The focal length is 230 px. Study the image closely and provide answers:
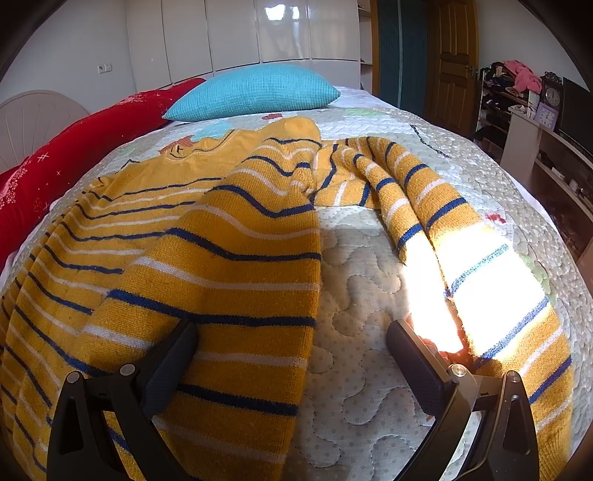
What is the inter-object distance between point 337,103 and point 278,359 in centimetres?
72.6

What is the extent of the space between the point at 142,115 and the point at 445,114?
285.2 cm

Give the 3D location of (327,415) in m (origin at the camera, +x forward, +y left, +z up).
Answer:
(0.080, -0.015, -0.070)

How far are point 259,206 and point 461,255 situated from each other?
12.8 centimetres

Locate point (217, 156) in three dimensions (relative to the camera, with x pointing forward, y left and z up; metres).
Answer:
(0.270, 0.100, 0.130)

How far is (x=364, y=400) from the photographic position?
8.3cm

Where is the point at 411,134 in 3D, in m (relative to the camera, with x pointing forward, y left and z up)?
(0.298, -0.195, 0.197)

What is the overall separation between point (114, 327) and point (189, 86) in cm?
121.2

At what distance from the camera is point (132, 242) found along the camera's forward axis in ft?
0.53

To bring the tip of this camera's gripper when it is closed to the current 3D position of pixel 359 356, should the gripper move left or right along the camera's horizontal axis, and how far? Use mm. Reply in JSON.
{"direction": "right", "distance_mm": 31}

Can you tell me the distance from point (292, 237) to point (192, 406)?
0.358 ft

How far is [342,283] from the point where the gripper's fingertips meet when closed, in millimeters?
34

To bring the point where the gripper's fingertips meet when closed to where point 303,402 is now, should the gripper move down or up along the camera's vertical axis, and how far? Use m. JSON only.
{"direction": "down", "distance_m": 0.029}

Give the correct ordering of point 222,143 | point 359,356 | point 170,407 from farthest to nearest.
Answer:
point 222,143
point 359,356
point 170,407

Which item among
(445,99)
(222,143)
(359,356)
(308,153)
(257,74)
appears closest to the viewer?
(359,356)

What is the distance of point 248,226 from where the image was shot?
139 millimetres

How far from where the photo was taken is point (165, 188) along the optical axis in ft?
0.74

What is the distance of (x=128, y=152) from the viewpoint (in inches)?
16.01

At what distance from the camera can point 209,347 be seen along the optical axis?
9.7 cm

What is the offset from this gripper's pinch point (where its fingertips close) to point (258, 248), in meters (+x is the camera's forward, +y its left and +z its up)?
(0.006, 0.022, 0.040)

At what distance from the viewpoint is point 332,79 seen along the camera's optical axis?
5.036 feet

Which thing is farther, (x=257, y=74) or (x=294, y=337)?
(x=257, y=74)

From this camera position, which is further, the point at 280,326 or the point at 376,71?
the point at 376,71

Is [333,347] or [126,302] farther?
[333,347]

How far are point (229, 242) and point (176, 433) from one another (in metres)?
0.10

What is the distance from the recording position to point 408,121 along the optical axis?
1.128 ft

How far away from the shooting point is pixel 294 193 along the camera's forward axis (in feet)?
0.55
